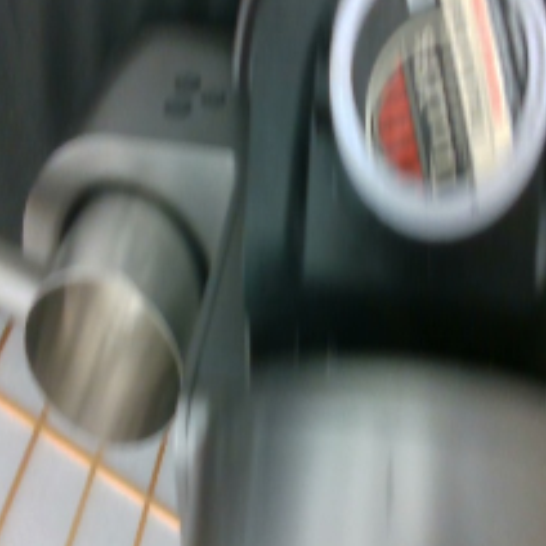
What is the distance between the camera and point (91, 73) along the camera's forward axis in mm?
493

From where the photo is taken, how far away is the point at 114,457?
715 mm

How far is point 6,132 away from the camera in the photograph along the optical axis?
53.1 cm

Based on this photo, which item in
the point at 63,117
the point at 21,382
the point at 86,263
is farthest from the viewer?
the point at 21,382

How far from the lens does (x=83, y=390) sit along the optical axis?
39.5cm

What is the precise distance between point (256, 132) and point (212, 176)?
0.591 ft

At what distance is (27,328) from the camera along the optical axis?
1.156 ft

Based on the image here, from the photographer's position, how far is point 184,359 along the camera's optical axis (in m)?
0.350

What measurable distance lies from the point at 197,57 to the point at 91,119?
0.260ft

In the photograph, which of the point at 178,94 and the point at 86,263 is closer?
the point at 86,263

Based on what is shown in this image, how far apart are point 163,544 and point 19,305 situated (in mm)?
408

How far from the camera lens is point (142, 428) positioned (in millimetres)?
391

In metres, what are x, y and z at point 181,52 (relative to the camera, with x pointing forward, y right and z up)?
(0.422, -0.060, 0.097)

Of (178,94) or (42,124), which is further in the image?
(42,124)

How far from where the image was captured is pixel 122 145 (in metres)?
0.356

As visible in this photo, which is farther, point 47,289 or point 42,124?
point 42,124

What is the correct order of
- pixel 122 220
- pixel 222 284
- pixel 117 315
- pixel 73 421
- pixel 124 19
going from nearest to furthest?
pixel 222 284 → pixel 122 220 → pixel 73 421 → pixel 117 315 → pixel 124 19

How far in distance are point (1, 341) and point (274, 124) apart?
1.896ft

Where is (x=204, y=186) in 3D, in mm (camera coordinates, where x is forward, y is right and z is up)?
(357, -38, 32)

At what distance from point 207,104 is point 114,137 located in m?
0.057

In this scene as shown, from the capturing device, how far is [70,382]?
1.280 ft

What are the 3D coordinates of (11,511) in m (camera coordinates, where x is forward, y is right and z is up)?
(0.715, -0.290, -0.176)
